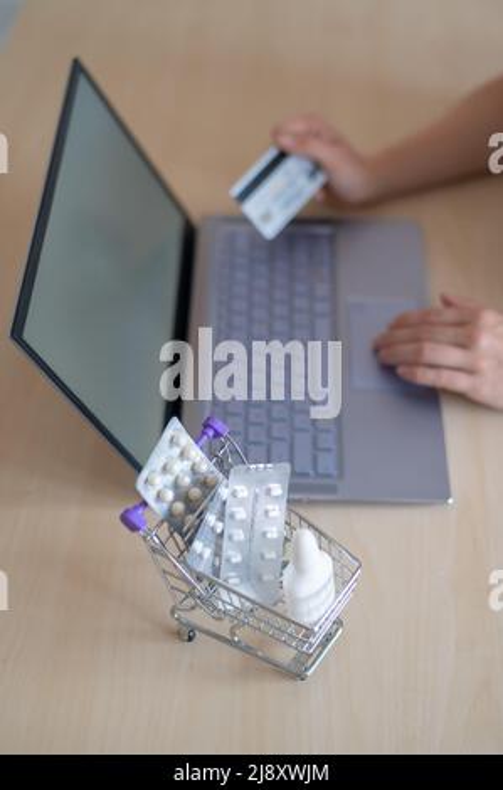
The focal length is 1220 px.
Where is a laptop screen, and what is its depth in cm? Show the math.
Location: (106, 274)
Endpoints: (76, 63), (137, 466)
Size in pixels = √((137 − 76)² + (466 − 63)²) = 408 px
True size ≈ 29.9 cm
Distance from the camera = focal length × true size / size in pixels = 1220 × 29.9 / 408 = 89.4 cm
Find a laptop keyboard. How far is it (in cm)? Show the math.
Location: (281, 315)
Endpoints: (254, 231), (295, 476)
Size in pixels = √((295 − 254)² + (476 − 231)²) = 248 px
True size ≈ 20.3 cm
Distance from the camera = focal length × true size / size in pixels = 1220 × 20.3 / 248 = 99.9 cm
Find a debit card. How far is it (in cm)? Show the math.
Location: (276, 190)
Endpoints: (246, 215), (313, 162)
Size in pixels = √((313 − 246)² + (215 − 162)²) = 85 px
True size ≈ 7.2 cm
Distance from the camera = focal length × true size / size in pixels = 1220 × 7.2 / 85 = 103.3 cm
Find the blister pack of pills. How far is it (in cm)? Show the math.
Location: (254, 530)
Endpoints: (253, 592), (259, 464)
Size in pixels = √((259 − 253)² + (592 − 464)²) = 128 px
True size ≈ 7.8 cm
Distance from the camera = focal length × true size / size in pixels = 1220 × 7.8 / 128 = 74.3 cm
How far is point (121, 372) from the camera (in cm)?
88.6
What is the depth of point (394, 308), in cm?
99.7
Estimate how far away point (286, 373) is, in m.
0.953
